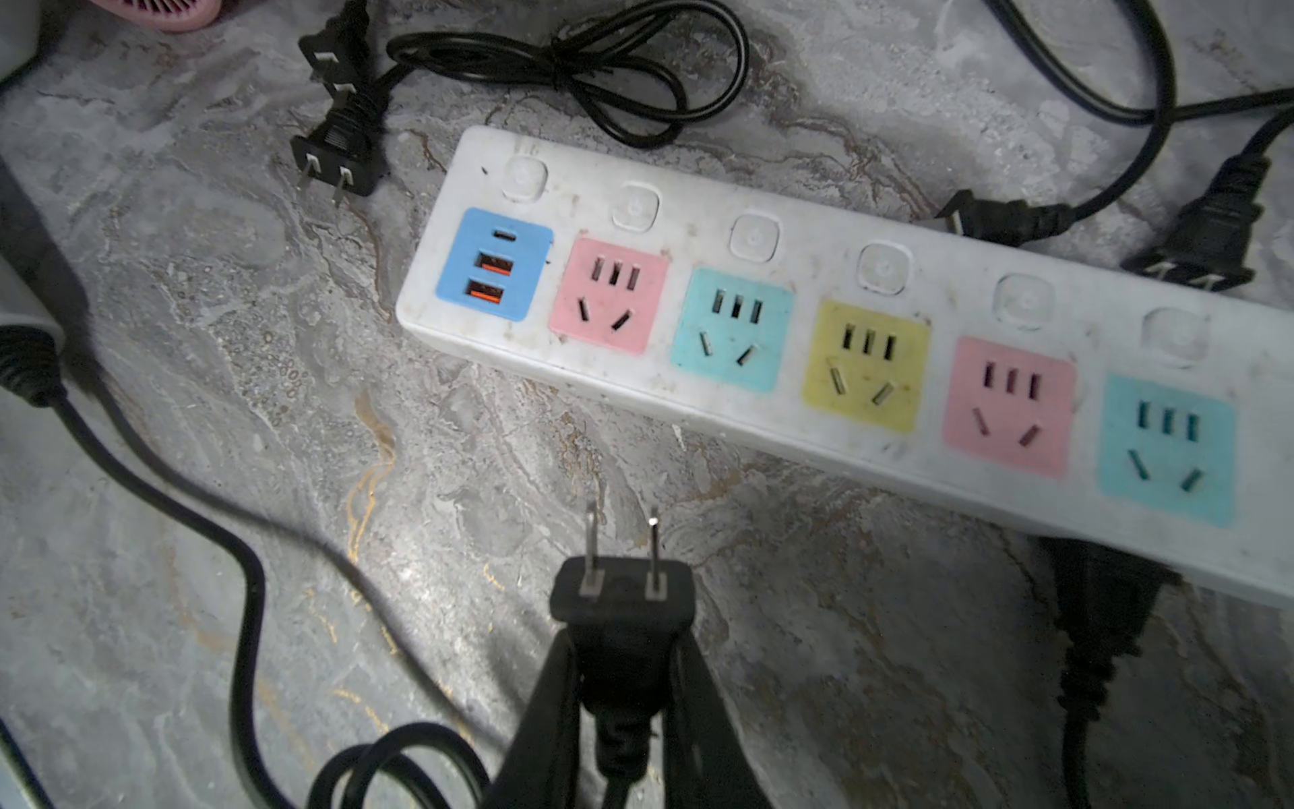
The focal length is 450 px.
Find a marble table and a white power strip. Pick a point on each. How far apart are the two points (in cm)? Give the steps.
Marble table: at (209, 559), depth ≈ 17.3 cm
White power strip: at (937, 295), depth ≈ 14.5 cm
Offset across the image ≈ 27.4 cm
Depth offset = 17.3 - 14.5 = 2.8 cm
Straight-line distance = sqrt(offset across the image^2 + depth offset^2) = sqrt(27.4^2 + 2.8^2) = 27.5 cm
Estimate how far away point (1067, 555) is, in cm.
13.7
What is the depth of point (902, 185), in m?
0.187
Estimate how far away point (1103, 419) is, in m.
0.135
